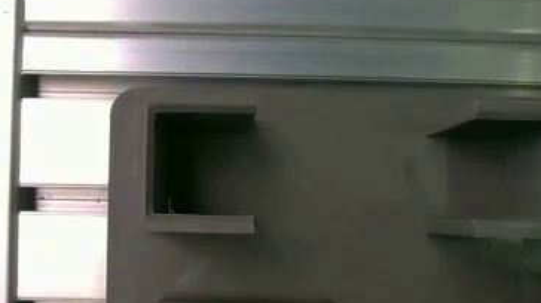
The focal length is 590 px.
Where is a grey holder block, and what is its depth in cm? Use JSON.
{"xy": [512, 158], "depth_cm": 19.3}
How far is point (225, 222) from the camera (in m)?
0.161
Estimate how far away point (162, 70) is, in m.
0.208
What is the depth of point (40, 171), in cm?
20.7
